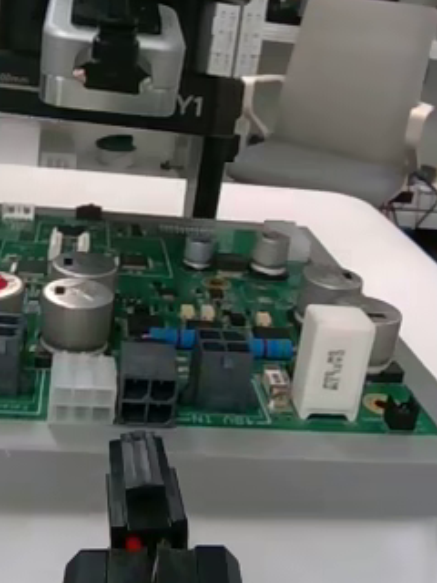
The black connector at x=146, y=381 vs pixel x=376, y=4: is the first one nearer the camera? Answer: Yep.
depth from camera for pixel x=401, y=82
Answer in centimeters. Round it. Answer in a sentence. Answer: Pixel x=401, y=82 lies at roughly 204 centimetres from the camera.
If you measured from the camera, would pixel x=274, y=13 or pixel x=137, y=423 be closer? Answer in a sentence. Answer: Between pixel x=274, y=13 and pixel x=137, y=423, the one that comes first in depth is pixel x=137, y=423.
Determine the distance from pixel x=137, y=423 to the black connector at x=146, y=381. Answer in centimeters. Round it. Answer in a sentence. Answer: distance from pixel x=137, y=423 to the black connector at x=146, y=381 is roughly 1 centimetre
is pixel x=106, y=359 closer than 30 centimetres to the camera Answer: Yep.
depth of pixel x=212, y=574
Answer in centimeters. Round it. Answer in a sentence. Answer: In camera coordinates, pixel x=212, y=574 has a depth of 10 centimetres.
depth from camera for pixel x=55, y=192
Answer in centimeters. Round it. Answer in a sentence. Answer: Pixel x=55, y=192 sits 78 centimetres from the camera.
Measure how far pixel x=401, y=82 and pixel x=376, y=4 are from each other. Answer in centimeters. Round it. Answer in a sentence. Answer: distance from pixel x=401, y=82 to pixel x=376, y=4 is roughly 26 centimetres
